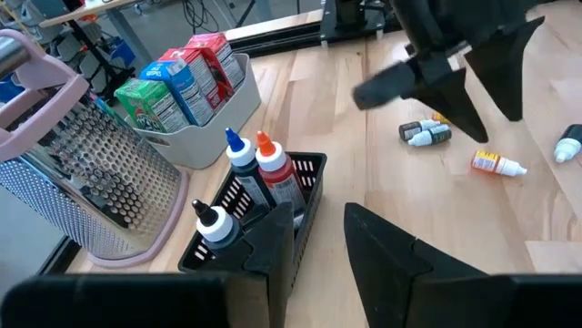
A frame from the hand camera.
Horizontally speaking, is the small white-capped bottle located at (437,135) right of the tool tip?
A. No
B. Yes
B. Yes
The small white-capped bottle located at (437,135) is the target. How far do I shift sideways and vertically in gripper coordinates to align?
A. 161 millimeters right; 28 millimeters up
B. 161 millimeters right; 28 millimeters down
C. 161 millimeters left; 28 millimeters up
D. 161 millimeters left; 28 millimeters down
B. 161 millimeters right; 28 millimeters down
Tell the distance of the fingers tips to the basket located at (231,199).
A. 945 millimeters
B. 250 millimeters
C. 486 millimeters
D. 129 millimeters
B. 250 millimeters
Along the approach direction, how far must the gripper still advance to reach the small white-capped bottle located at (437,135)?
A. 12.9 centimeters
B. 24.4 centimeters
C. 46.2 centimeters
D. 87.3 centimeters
B. 24.4 centimeters
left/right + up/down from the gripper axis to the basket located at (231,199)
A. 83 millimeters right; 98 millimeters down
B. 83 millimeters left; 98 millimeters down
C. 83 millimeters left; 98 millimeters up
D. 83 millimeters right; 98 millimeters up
B. 83 millimeters left; 98 millimeters down
